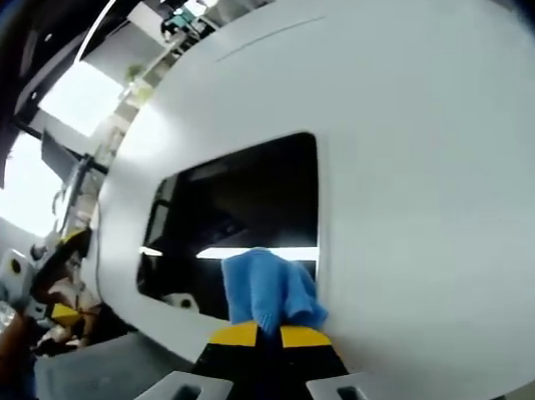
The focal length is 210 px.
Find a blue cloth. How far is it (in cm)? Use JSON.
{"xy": [271, 290], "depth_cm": 10.7}
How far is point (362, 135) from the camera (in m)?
0.14
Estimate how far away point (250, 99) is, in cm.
23.8
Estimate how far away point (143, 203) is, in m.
0.30
